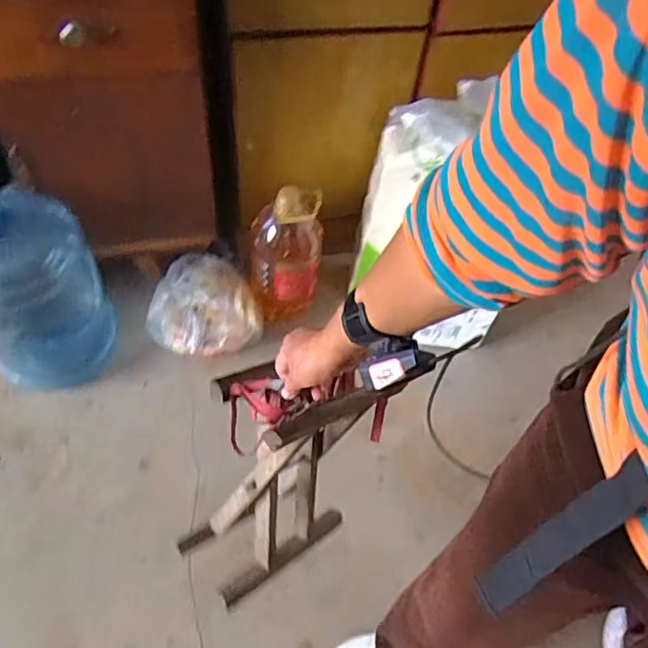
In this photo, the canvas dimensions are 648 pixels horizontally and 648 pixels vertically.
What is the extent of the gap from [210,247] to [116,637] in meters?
0.801

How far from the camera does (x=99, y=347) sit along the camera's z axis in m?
1.245

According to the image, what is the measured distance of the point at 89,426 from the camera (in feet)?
4.198

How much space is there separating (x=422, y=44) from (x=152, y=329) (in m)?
0.817

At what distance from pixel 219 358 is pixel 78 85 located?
0.602m

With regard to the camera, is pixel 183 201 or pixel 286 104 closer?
pixel 286 104

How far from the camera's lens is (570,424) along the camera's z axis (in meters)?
0.472

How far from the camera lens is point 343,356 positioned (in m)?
0.597

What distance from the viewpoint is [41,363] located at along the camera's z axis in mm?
1203

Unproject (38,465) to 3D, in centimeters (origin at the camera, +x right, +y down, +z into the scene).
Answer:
(-57.3, 28.5, 118.7)

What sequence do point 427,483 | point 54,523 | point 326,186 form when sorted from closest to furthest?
point 54,523 → point 427,483 → point 326,186

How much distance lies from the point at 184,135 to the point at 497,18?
65.1 cm

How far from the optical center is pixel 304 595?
3.595 ft

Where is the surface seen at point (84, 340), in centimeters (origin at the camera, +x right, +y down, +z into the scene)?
(-48.5, 3.3, 119.8)

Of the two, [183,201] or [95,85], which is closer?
[95,85]

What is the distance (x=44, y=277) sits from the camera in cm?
110.9

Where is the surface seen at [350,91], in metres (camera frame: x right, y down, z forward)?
(0.052, -0.455, 1.165)

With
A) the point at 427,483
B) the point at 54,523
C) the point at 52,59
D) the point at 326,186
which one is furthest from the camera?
the point at 326,186

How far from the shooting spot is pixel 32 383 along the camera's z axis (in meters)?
1.258

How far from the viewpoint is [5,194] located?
3.342ft

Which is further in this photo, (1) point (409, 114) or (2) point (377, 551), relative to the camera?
(2) point (377, 551)

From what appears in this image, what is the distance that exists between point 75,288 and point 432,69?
0.824m

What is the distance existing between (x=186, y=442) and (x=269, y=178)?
59.6cm
